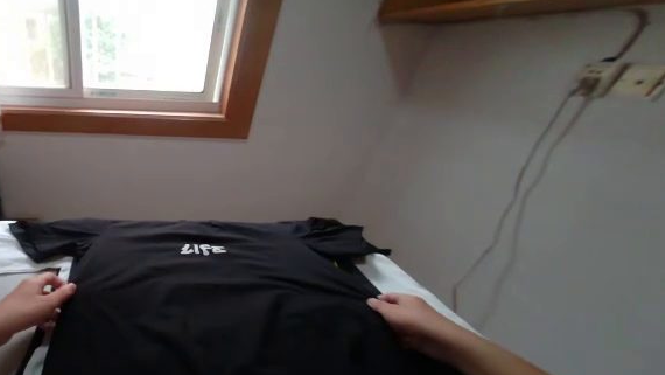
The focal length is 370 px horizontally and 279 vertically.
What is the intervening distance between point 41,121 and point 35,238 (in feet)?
2.809

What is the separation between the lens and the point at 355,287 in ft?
1.899

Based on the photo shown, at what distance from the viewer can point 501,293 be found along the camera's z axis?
1.211 m

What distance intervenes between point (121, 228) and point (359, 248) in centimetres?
40.3

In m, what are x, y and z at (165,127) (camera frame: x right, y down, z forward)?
(-0.544, -0.292, 1.232)

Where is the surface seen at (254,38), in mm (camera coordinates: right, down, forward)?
(-229, -611, 1219)

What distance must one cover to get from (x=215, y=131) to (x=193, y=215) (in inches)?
16.16

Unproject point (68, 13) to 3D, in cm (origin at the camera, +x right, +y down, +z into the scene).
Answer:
(-75.0, -72.6, 97.4)

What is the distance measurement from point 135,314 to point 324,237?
392 millimetres

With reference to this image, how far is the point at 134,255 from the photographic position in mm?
497

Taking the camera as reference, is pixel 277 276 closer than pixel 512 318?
Yes

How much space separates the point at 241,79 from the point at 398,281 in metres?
0.983

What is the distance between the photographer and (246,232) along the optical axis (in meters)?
0.673

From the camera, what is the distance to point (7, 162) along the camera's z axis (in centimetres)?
102.6

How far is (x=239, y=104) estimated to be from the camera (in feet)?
4.249

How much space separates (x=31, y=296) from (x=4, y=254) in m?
0.224

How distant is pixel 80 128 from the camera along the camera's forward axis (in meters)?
1.102

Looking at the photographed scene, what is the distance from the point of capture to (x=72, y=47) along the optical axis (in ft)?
3.336

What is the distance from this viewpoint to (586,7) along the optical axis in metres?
1.083
